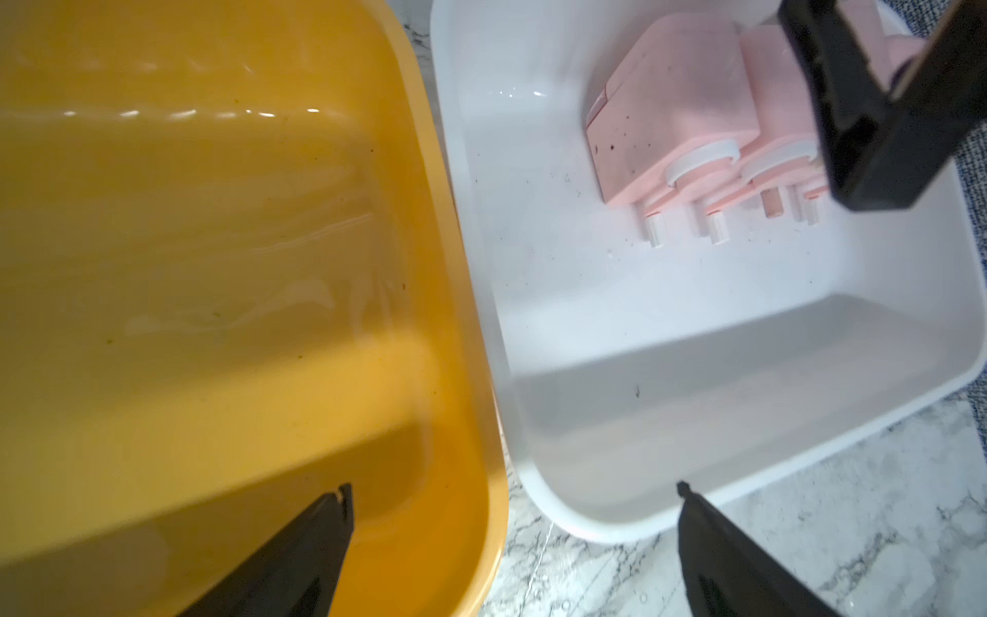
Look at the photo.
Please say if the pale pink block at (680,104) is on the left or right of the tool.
Right

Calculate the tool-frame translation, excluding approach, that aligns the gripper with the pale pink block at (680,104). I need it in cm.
Right by 8.2 centimetres and up by 9.7 centimetres

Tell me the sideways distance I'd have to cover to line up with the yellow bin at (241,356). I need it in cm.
Left by 12.4 centimetres

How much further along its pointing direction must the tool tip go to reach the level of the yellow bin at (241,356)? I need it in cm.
7.4 centimetres

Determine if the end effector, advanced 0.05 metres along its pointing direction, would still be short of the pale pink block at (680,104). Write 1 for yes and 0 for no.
1

